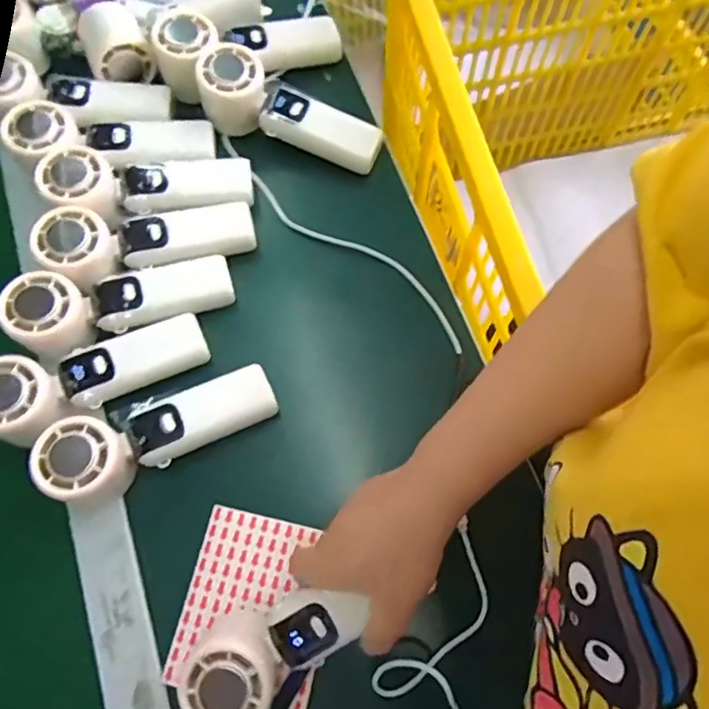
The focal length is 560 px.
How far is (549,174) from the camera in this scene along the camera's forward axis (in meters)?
0.870

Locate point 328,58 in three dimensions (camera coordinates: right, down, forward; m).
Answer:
(-0.024, -0.276, 0.532)

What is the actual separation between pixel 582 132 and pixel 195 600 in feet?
2.796

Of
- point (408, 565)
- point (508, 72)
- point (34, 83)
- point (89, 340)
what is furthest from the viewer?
point (508, 72)

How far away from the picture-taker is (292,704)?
37.9 cm

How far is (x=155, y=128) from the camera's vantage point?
0.495 m

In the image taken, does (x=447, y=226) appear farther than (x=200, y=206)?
Yes

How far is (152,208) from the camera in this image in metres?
0.470

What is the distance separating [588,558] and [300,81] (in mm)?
506

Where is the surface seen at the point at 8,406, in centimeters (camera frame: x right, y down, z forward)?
(-23.5, 3.6, 38.6)

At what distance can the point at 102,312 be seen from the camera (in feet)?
1.429

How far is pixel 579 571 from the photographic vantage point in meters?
0.196

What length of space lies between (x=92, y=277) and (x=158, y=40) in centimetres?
22.1

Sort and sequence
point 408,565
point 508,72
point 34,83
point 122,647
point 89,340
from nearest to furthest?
point 408,565 → point 122,647 → point 89,340 → point 34,83 → point 508,72

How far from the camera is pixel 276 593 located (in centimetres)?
40.1

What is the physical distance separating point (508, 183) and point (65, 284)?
663 millimetres

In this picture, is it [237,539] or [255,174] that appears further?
[255,174]

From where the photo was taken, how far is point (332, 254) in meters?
0.487

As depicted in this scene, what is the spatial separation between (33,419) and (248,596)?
196 mm

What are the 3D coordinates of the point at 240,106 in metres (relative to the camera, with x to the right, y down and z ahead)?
(-0.098, -0.213, 0.491)

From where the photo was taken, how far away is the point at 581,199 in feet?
2.830

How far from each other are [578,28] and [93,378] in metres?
0.668

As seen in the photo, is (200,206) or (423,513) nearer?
(423,513)
